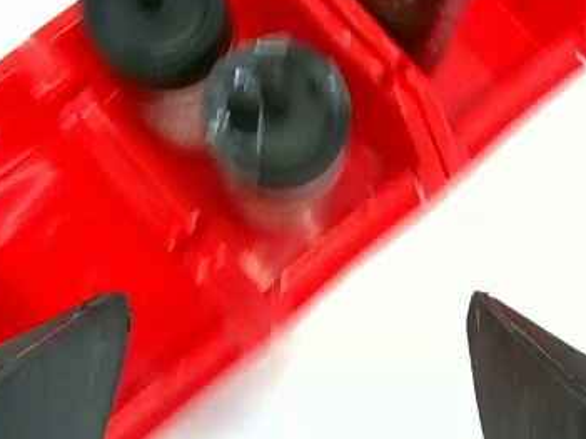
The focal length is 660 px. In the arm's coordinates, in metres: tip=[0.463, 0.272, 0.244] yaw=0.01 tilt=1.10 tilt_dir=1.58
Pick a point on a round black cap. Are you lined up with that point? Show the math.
Round black cap: at (154, 0)
Going straight down, the gripper lands at: (307, 347)
Offset right in the image ≈ -0.062 m
Offset up in the image ≈ 0.131 m
Image right, in the arm's axes = (cos(yaw), sin(yaw)) = (cos(0.01), sin(0.01)) = (1.000, 0.010)
Image up, in the arm's axes = (-sin(yaw), cos(yaw)) = (-0.010, 1.000)
Move = offset right * image right + offset up * image up = -0.062 * (1.000, 0.010) + 0.131 * (-0.010, 1.000) = (-0.063, 0.130) m
Goal = tip + move = (0.463, 0.272) + (-0.063, 0.130) = (0.400, 0.402) m
Length of the move = sqrt((-0.063)^2 + 0.130^2) = 0.144 m
Lined up (within 0.02 m)? 0.144 >= 0.02, so no
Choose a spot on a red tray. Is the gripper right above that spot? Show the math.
Red tray: at (29, 201)
Going straight down, the gripper lands at: (307, 347)
Offset right in the image ≈ -0.157 m
Offset up in the image ≈ 0.079 m
Image right, in the arm's axes = (cos(yaw), sin(yaw)) = (cos(0.01), sin(0.01)) = (1.000, 0.010)
Image up, in the arm's axes = (-sin(yaw), cos(yaw)) = (-0.010, 1.000)
Move = offset right * image right + offset up * image up = -0.157 * (1.000, 0.010) + 0.079 * (-0.010, 1.000) = (-0.158, 0.077) m
Goal = tip + move = (0.463, 0.272) + (-0.158, 0.077) = (0.305, 0.349) m
Length of the move = sqrt((-0.158)^2 + 0.077^2) = 0.176 m
Lined up (within 0.02 m)? 0.176 >= 0.02, so no
